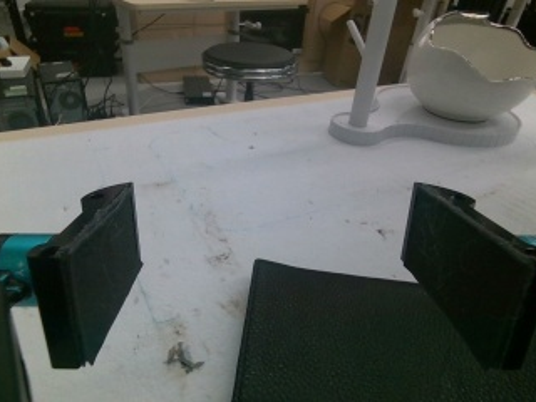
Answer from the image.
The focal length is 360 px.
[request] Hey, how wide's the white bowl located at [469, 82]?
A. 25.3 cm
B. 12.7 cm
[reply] B
